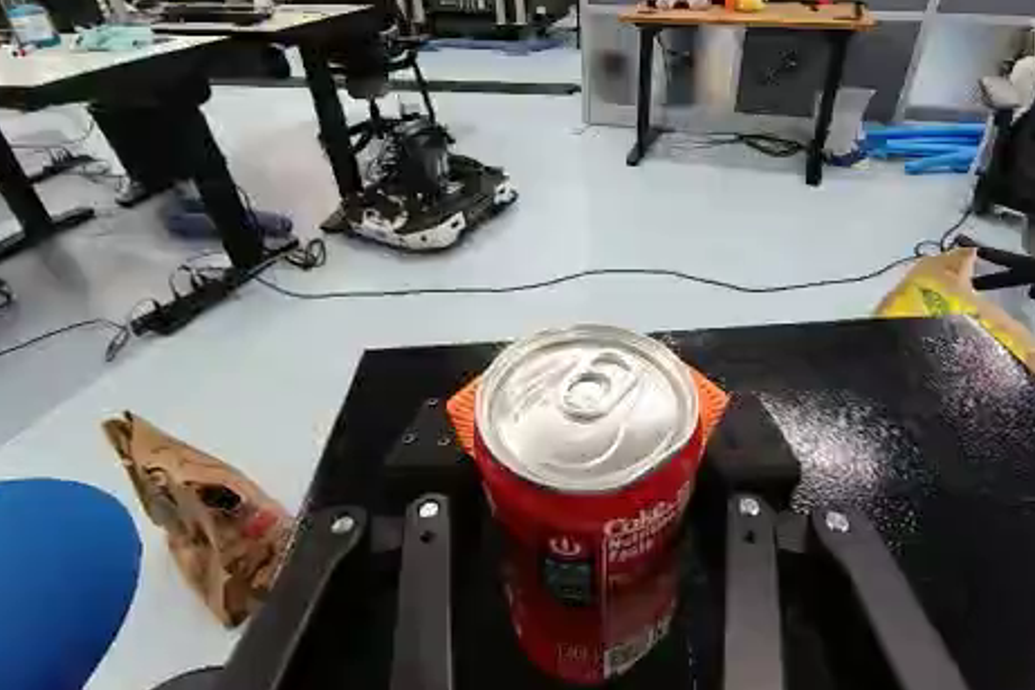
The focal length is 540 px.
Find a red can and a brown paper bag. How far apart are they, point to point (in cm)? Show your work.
Red can: at (587, 410), depth ≈ 13.4 cm
Brown paper bag: at (227, 529), depth ≈ 86.0 cm
Gap in the image plane ≈ 68.4 cm
Depth gap = 86.0 - 13.4 = 72.6 cm
Total distance = sqrt(gap in the image plane^2 + depth gap^2) = sqrt(68.4^2 + 72.6^2) = 99.7 cm
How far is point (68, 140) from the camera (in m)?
3.168
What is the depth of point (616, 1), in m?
2.772
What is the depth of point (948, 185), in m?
2.515
